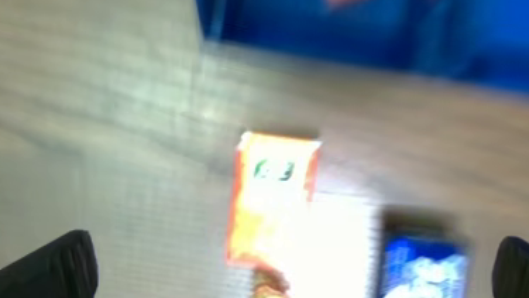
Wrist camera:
Is the left half of the image free of the blue gum pack at (419, 285)?
Yes.
Panning which way, left or right, would bring the blue gum pack at (419, 285) through the centre of the view before it exits?
Right.
